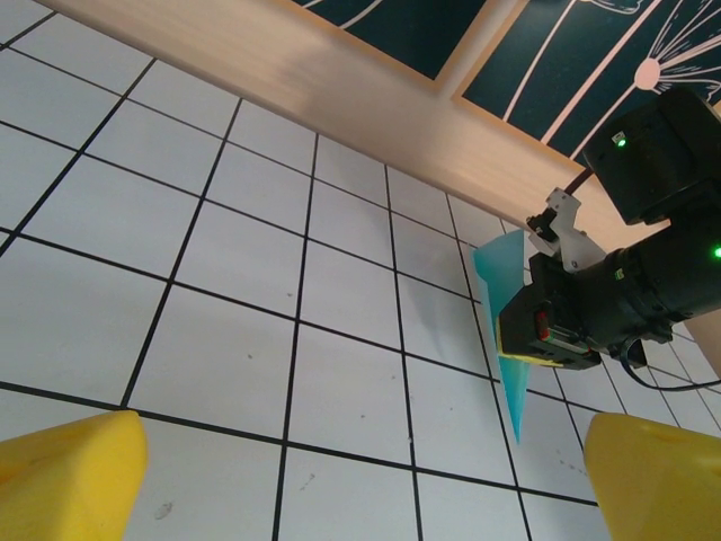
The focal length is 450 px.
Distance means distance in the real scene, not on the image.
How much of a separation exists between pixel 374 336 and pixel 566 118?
433 mm

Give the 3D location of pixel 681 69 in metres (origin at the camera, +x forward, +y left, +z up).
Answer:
(0.559, -0.409, 0.258)

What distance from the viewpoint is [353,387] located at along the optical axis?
13.44 inches

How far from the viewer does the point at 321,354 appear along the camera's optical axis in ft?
1.137

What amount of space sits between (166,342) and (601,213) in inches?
26.78

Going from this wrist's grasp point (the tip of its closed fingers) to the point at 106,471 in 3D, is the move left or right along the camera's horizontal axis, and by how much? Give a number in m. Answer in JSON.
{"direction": "left", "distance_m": 0.048}

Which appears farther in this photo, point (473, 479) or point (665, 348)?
point (665, 348)

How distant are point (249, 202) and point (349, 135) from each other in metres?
0.230

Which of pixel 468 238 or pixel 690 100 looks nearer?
pixel 690 100

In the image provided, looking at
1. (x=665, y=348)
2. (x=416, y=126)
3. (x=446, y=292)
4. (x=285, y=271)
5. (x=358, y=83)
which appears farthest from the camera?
(x=665, y=348)

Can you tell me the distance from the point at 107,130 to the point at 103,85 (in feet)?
0.228

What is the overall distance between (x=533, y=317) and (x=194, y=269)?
0.253 m

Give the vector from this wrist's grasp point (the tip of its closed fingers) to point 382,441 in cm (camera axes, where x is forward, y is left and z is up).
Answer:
(23.0, -1.6, -8.8)

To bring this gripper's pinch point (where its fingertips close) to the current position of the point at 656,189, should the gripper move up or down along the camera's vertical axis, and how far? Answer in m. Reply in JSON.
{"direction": "up", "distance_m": 0.082}

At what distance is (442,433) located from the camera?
0.355m

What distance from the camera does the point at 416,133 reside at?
0.604m

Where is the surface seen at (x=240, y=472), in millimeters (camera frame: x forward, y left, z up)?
(263, 70, -118)

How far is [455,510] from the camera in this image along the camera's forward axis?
316mm

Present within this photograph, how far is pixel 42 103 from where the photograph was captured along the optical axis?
0.372 m

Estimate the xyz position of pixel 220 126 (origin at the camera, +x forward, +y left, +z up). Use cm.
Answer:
(47.2, 14.7, 15.5)

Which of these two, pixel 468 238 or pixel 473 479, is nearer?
pixel 473 479

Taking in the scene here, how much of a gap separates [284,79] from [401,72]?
145 mm

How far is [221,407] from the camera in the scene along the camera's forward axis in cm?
28.2

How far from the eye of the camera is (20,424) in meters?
0.226

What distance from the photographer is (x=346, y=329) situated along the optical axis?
37.6cm

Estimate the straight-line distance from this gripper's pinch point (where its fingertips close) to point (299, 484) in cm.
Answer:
20.9

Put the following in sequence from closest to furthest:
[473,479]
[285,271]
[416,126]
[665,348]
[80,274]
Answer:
[80,274] < [473,479] < [285,271] < [416,126] < [665,348]
